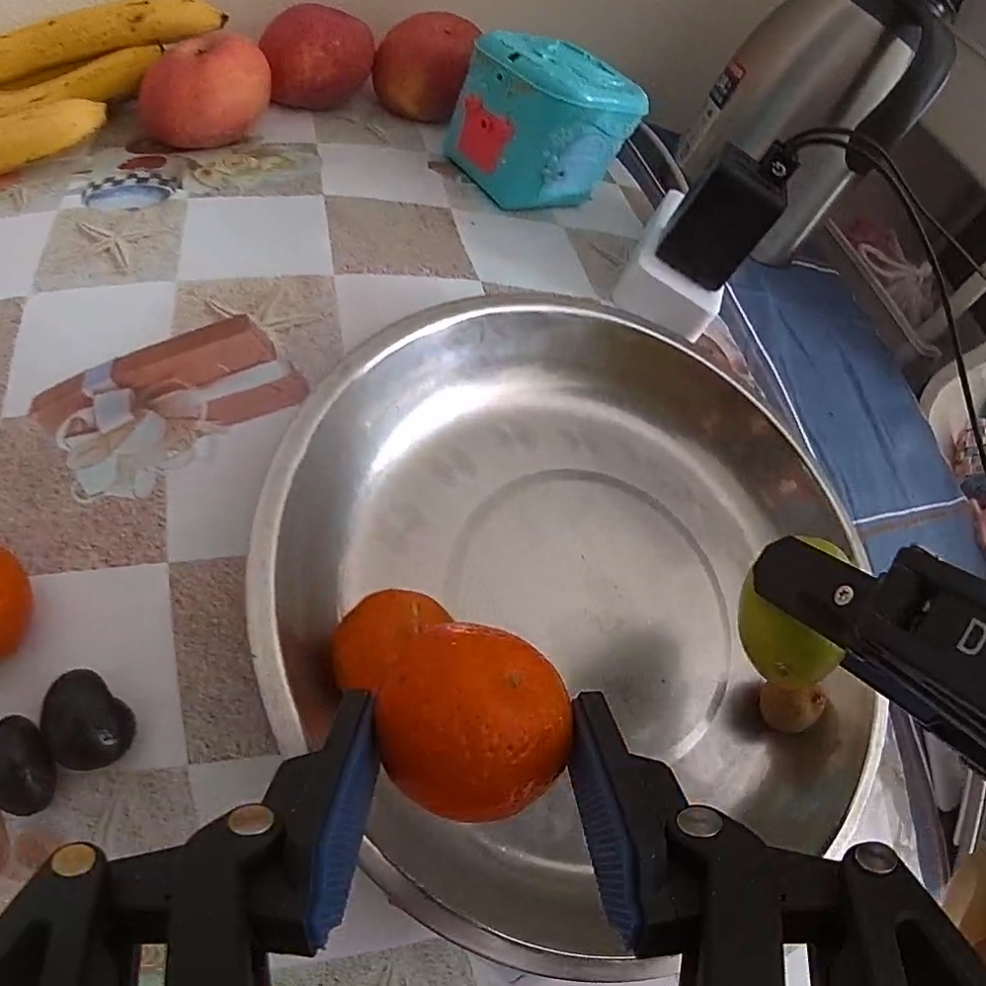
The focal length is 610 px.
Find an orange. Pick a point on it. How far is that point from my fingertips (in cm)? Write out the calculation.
Where the fingertips would meet: pixel (466, 704), depth ≈ 13.1 cm
Orange: pixel (469, 707), depth ≈ 10.0 cm
Forward = object depth − fingertip depth = 10.0 − 13.1 = -3.1 cm
Right of the fingertips ≈ 0.1 cm
Down from the fingertips ≈ -0.8 cm
Straight-line distance = √(forward² + right² + down²) = √((-3.1)² + 0.1² + (-0.8)²) = 3.2 cm
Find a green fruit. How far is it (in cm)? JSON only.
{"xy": [782, 650], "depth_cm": 15.4}
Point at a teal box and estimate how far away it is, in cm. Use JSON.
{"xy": [541, 120], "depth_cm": 23.9}
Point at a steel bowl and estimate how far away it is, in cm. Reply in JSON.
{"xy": [546, 467], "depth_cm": 22.6}
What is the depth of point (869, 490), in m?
0.295
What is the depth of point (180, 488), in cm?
18.0
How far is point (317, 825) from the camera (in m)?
0.076
